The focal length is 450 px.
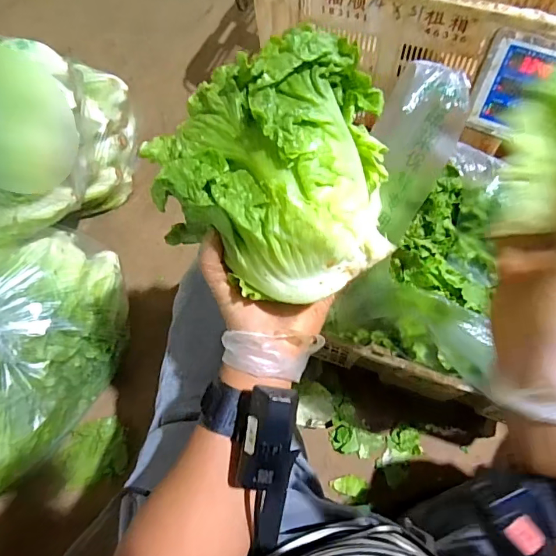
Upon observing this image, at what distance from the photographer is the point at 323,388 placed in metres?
0.803

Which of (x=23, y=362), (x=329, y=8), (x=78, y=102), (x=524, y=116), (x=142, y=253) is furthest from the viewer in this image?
(x=142, y=253)

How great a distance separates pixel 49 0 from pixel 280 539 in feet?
5.254

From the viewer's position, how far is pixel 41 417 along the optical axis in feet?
2.233

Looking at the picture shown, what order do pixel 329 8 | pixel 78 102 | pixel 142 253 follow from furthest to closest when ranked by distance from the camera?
pixel 142 253
pixel 329 8
pixel 78 102

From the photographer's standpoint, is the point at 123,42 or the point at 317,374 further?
the point at 123,42

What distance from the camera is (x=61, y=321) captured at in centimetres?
68.7

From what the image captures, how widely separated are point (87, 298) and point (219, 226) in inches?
20.30

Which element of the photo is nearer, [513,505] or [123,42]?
[513,505]

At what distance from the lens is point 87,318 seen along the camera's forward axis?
28.64 inches

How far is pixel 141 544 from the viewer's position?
0.313m

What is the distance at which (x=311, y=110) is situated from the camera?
11.54 inches

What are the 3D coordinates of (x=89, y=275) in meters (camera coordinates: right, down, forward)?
(-0.314, -0.003, 0.765)

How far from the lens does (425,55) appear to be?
89.5 cm

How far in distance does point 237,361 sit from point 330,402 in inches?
19.23

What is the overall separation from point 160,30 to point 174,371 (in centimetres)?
119.1

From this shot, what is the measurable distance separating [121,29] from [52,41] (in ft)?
0.627

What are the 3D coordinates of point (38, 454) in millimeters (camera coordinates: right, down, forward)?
(-363, 269, 693)

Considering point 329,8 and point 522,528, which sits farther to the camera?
point 329,8

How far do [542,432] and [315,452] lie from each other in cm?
58.2

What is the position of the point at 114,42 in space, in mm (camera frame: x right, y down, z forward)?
(-458, -659, 1293)

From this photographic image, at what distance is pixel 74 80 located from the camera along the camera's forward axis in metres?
0.783

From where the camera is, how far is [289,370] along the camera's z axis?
35.2cm
